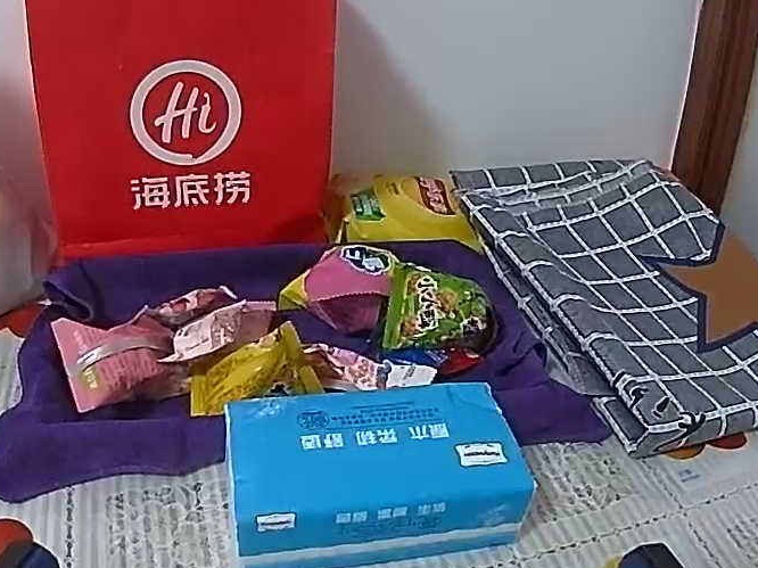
Operator: Would `dist(the blue tissue pack) > dist(the yellow packet seen at column 397, row 207)` evaluate to true, with dist measured from the camera?
Robot: no
Operator: If only the right half of the picture were kept, would the grey checked cloth seen at column 575, row 238 be cropped out?
Robot: no
